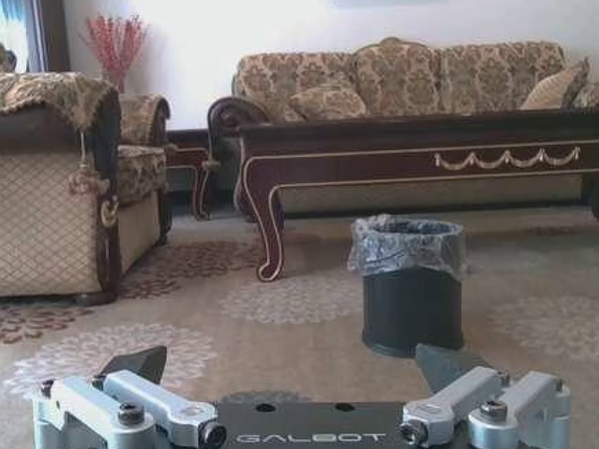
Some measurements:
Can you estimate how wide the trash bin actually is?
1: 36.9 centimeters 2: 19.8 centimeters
2
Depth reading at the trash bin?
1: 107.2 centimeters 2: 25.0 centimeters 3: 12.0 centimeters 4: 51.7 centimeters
1
